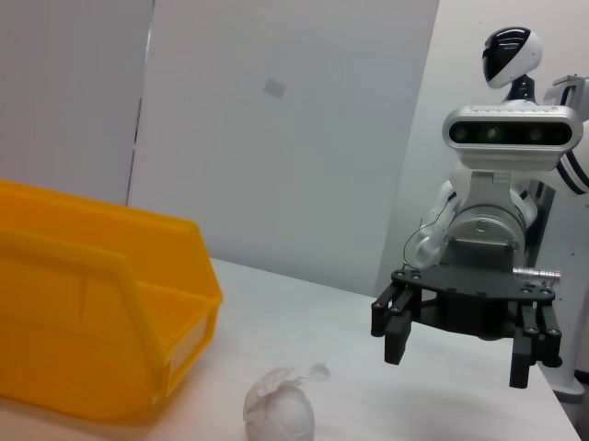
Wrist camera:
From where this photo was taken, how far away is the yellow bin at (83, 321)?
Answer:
Approx. 14.0 in
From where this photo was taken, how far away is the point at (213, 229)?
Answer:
Approx. 33.5 in
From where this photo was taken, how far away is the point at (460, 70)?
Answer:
Approx. 88.4 in
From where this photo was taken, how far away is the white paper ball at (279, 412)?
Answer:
Approx. 14.0 in
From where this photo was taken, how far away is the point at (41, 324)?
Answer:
Approx. 14.2 in
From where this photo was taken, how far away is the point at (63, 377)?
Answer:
Approx. 14.5 in
